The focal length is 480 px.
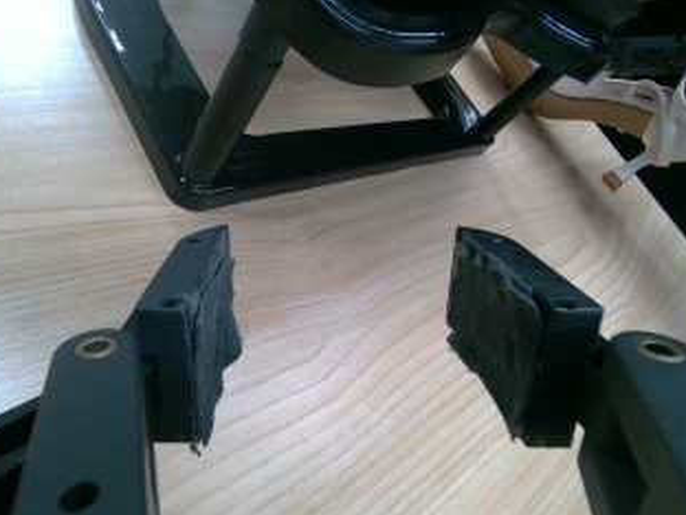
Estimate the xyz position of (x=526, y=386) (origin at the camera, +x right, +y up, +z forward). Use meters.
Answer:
(0.029, -0.021, 0.080)

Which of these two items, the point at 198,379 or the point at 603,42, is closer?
the point at 198,379

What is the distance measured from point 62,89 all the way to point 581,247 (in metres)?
0.369

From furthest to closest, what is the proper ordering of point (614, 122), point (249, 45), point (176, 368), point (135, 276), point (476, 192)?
point (614, 122) > point (476, 192) > point (135, 276) > point (249, 45) > point (176, 368)

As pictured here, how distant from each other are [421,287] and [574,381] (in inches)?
7.15

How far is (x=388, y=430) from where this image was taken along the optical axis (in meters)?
0.202

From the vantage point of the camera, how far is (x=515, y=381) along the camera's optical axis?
84 millimetres

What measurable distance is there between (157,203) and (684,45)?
1.298ft

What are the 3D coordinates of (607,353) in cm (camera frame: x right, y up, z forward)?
(3.8, -1.4, 7.3)

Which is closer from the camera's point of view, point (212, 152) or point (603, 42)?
point (212, 152)

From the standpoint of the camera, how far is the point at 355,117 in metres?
0.305

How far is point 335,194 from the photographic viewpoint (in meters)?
0.258

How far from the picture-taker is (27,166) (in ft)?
0.550

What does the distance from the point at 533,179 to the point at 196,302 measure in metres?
0.383

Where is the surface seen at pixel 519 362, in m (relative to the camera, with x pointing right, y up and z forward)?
(0.029, -0.017, 0.082)

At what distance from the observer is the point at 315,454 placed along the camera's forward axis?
0.586 ft

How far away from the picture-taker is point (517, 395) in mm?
84

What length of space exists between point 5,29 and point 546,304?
0.235 m

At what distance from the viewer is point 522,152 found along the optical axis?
16.49 inches

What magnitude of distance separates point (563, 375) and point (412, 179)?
23.9 centimetres

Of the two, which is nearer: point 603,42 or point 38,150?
point 38,150

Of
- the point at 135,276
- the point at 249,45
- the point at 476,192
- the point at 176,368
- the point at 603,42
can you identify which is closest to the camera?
the point at 176,368

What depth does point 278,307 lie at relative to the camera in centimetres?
20.1
